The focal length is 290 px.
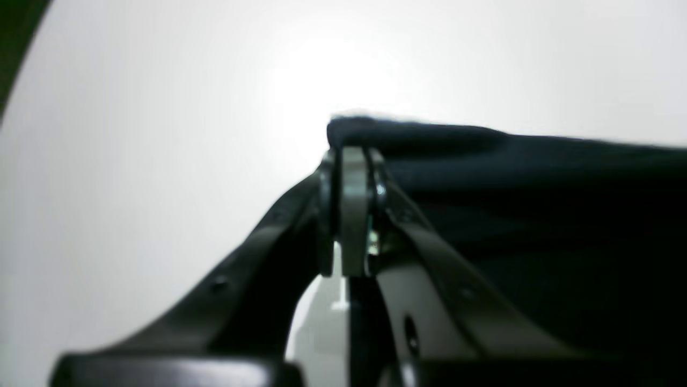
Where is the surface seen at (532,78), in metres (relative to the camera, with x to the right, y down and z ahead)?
(0.151, -0.097, 0.239)

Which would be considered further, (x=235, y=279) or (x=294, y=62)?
(x=294, y=62)

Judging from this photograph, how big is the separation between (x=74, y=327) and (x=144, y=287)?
80mm

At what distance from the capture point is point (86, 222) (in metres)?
0.303

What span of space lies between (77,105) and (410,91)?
40.0cm

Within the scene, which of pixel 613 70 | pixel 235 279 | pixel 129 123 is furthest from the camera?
pixel 129 123

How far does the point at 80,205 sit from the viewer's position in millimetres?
310

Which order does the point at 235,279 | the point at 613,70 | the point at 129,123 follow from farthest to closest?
the point at 129,123, the point at 613,70, the point at 235,279

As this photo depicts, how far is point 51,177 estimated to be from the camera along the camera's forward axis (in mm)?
330

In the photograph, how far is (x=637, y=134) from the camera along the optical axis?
0.674 ft

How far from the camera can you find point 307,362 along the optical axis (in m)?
0.215

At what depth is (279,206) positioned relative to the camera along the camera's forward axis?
0.090 meters

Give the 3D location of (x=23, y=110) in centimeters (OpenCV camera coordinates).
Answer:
(-42.9, -11.3, 37.4)

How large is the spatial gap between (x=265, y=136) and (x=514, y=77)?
227mm

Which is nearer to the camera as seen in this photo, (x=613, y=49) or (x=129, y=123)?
(x=613, y=49)

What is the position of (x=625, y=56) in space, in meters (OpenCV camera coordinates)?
(0.217, -0.110, 0.224)

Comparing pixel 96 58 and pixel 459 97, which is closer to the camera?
pixel 459 97

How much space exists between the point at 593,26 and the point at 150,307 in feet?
1.482

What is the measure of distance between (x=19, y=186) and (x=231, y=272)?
0.454m

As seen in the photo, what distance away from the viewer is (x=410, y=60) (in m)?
0.271

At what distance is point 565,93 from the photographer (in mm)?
228

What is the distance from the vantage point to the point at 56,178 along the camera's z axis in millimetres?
327

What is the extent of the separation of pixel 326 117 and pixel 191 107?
15.7 centimetres
